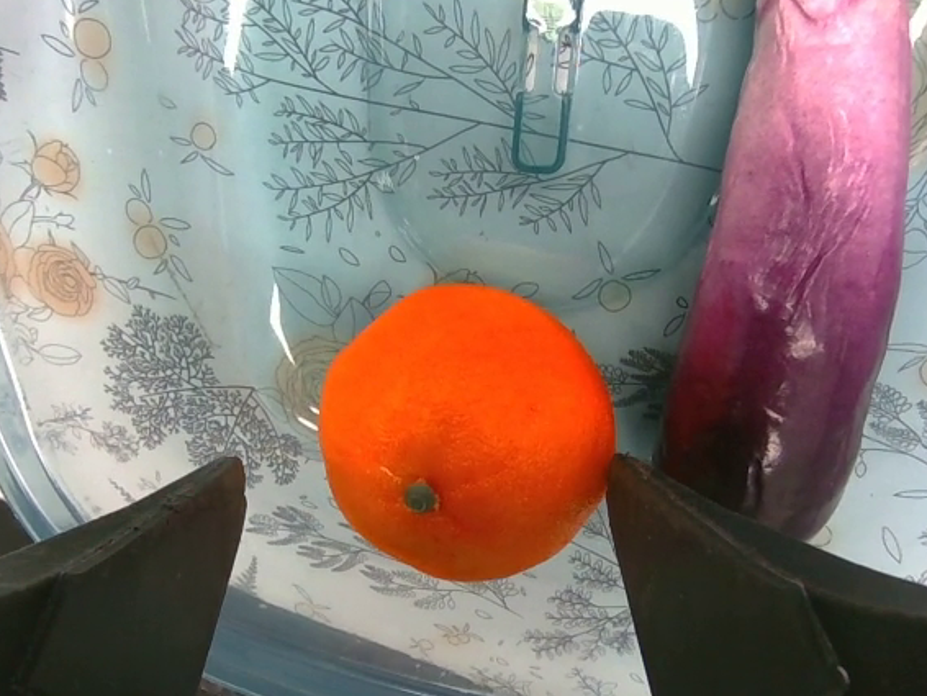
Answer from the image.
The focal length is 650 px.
Question: Looking at a transparency of this image from the side where it reads correctly, is the eggplant located at column 785, row 336 to the left or right?
Answer: right

Question: Pushing the food located at column 465, row 418 over toward the eggplant located at column 785, row 336: left or right, camera view?
Answer: right

